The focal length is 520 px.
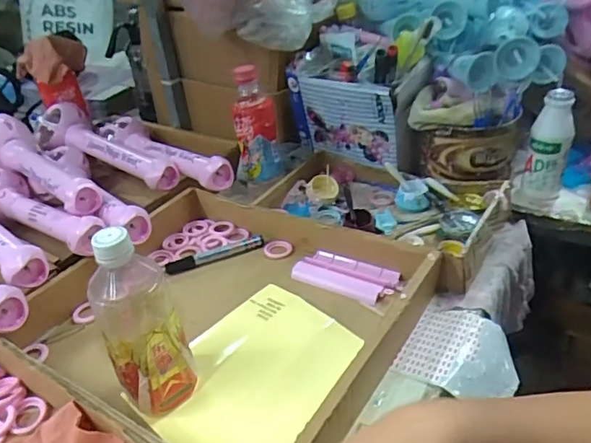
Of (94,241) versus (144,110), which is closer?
(94,241)

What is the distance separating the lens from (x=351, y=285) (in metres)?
0.618

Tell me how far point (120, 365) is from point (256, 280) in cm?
22.6

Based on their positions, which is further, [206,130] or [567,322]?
[206,130]

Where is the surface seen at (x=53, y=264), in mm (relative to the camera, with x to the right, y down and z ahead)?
(-297, 53, 615)

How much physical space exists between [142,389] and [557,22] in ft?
2.636

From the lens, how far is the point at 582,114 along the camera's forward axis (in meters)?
0.828

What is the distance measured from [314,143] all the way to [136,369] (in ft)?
1.665

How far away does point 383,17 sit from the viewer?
2.695ft

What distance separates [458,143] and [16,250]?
1.901ft

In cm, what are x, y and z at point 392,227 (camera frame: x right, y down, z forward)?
(12.7, 0.8, 69.5)

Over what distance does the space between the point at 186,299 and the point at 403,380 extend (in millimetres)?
257

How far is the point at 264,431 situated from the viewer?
0.456 metres

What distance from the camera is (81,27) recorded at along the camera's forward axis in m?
1.702

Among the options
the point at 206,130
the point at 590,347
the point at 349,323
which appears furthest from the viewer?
the point at 206,130

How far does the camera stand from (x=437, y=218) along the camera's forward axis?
27.80 inches

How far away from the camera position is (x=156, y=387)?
0.459 meters

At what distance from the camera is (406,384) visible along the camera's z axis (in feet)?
1.646

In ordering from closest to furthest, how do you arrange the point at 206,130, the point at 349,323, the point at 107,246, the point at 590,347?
1. the point at 107,246
2. the point at 349,323
3. the point at 590,347
4. the point at 206,130

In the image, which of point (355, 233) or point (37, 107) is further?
point (37, 107)

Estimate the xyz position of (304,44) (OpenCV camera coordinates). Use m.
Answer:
(0.014, -0.268, 0.786)

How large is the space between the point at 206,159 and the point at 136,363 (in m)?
0.362

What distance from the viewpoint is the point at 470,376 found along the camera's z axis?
1.685 feet
